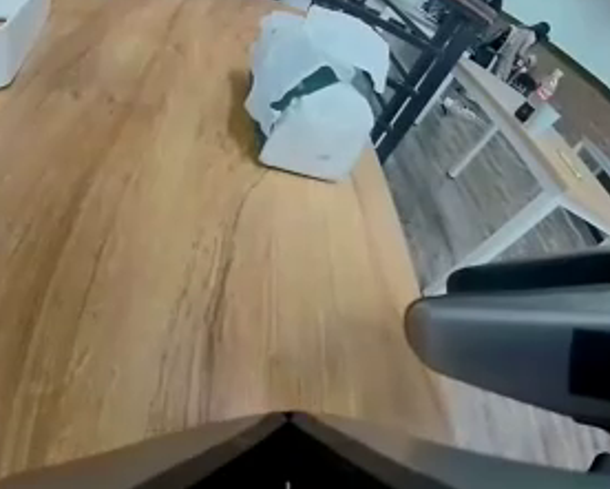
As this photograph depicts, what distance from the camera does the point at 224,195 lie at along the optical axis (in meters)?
0.255

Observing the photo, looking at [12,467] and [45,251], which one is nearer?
[12,467]

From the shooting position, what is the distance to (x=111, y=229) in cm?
19.7

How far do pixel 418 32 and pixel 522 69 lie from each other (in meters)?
3.660

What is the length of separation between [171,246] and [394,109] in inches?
53.31

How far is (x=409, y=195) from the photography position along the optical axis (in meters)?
1.913

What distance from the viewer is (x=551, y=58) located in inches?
159.28

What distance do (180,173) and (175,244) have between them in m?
0.070

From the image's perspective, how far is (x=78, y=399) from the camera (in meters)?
0.134

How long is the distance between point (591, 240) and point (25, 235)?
4685mm

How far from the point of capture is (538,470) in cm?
6.0

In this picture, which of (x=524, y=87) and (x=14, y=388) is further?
(x=524, y=87)

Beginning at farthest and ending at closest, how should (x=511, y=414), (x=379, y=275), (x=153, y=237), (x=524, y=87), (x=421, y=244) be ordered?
(x=524, y=87) → (x=421, y=244) → (x=511, y=414) → (x=379, y=275) → (x=153, y=237)

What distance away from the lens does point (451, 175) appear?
2.360 m

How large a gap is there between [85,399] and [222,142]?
0.767 ft

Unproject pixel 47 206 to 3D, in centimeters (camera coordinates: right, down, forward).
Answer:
(-16.8, -2.6, 18.4)

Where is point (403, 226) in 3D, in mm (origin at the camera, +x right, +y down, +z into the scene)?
(509, -93, 1693)

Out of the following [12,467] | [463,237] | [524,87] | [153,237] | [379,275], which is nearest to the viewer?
[12,467]

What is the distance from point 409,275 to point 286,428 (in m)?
0.223

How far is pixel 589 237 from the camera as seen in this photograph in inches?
128.81

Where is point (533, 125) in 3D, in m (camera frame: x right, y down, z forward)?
(0.855, -0.449, 1.084)

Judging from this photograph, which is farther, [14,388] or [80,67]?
[80,67]

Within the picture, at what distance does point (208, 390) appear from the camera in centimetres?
16.6
